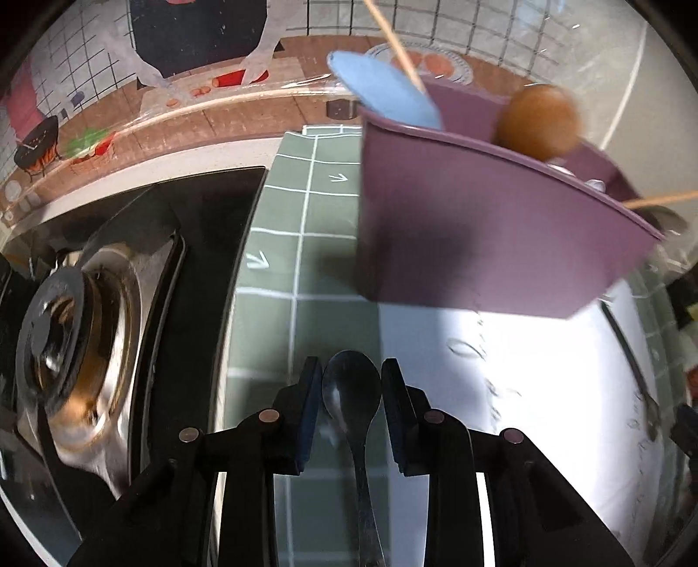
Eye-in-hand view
Range to the purple holder seen at (480, 227)? Use cm. Answer: The camera is separated from the purple holder seen at (480, 227) by 9.5 centimetres.
Range to the metal spoon seen at (352, 393)? Use cm. Answer: The camera is separated from the metal spoon seen at (352, 393) by 11.7 centimetres.
Range to the spot at pixel (505, 185)? Use cm. Answer: The camera is separated from the spot at pixel (505, 185) by 7.5 centimetres.
Range to the spot at pixel (321, 202)? Use cm. Answer: The camera is separated from the spot at pixel (321, 202) by 19.5 centimetres.
Range to the spot at pixel (218, 286)? Use cm. Answer: The camera is separated from the spot at pixel (218, 286) by 15.1 centimetres.
Range to the spot at pixel (285, 353)? Use cm. Answer: The camera is separated from the spot at pixel (285, 353) by 13.4 centimetres.
Camera distance of the spot at pixel (530, 225)? Use cm. Answer: The depth at the spot at pixel (530, 225) is 8.8 centimetres.
Depth to the spot at pixel (156, 151), please. Use cm. Answer: The spot at pixel (156, 151) sits 23.8 centimetres from the camera.
